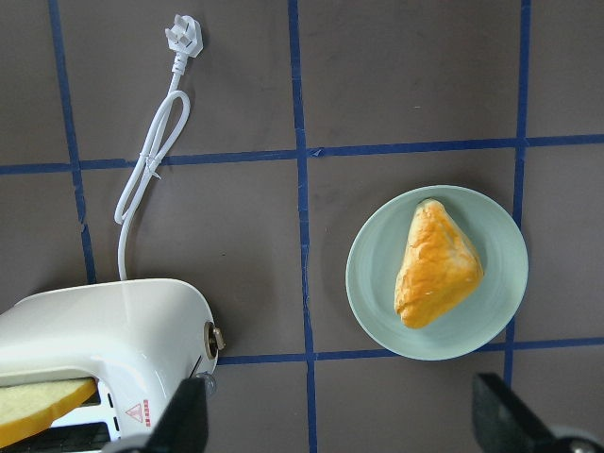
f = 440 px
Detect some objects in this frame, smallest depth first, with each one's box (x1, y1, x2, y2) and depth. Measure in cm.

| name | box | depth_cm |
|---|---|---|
| yellow bread slice | [0, 378, 96, 447] | 29.9 |
| white toaster | [0, 278, 224, 451] | 36.1 |
| white power cord | [114, 15, 203, 280] | 43.2 |
| yellow bread slice | [394, 199, 484, 328] | 44.5 |
| light green plate | [345, 185, 528, 361] | 48.7 |

